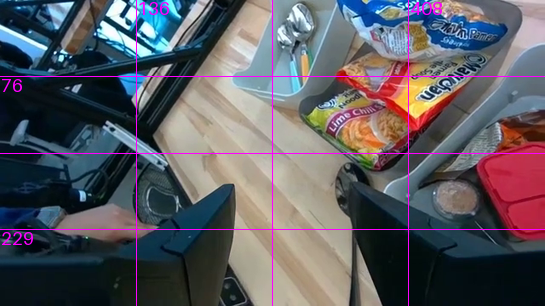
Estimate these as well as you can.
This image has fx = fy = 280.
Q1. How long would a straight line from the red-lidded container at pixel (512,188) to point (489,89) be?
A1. 14.7 cm.

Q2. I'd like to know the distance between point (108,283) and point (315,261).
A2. 35.3 cm.

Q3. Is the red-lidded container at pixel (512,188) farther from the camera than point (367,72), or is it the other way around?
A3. Point (367,72).

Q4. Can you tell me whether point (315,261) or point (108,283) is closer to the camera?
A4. Point (108,283).

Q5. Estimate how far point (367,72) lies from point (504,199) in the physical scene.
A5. 16.8 cm.

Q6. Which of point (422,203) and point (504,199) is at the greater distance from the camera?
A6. Point (422,203).

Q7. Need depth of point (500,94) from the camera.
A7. 26.0 cm.

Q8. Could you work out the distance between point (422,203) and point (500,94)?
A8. 13.0 cm.

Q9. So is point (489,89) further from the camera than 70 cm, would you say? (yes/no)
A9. No.

